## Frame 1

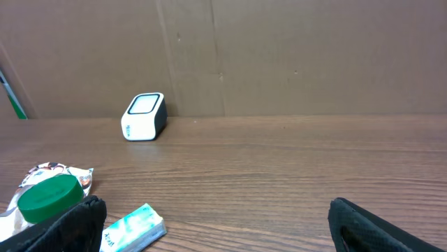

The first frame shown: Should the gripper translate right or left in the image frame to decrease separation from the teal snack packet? left
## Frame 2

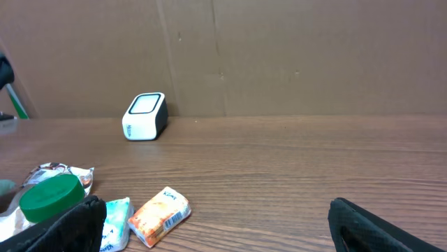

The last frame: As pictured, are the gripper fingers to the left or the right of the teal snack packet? right
